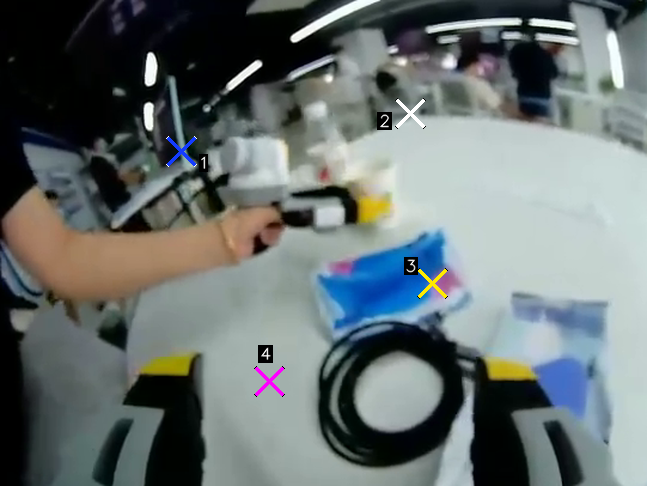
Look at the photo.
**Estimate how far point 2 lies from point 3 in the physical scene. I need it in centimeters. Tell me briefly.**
The distance is about 286.7 cm.

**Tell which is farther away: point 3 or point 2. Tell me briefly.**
Point 2 is the more distant one.

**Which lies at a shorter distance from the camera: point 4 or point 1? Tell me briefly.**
It looks like point 4 is nearer.

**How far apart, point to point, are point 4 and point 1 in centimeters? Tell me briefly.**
56.3 cm or so.

